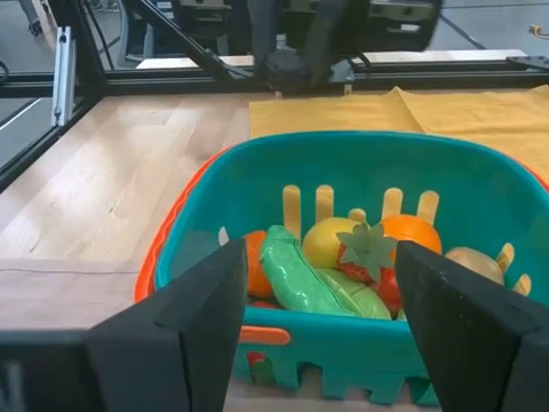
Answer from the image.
What's the left-right separation from the fingertips to the basket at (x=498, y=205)? (Unit: millimeters)
right by 134 millimetres

If the gripper moves 300 millimetres in the direction it points, is it still short of the basket, or not?
no

In 3D, how far are the fingertips from the yellow round fruit at (x=320, y=244)? (Unit: millimeters)
162 millimetres

